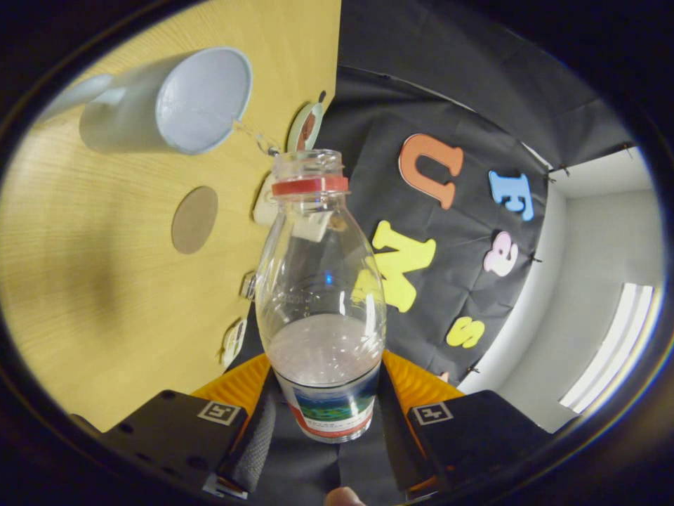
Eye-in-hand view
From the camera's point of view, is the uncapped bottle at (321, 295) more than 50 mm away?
yes
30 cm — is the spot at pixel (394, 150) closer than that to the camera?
no
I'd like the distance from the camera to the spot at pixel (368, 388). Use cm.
9.8 cm
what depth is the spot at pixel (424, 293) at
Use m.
0.947 m
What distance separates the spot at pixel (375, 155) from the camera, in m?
0.820 m
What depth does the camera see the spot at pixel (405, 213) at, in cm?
87.3 cm
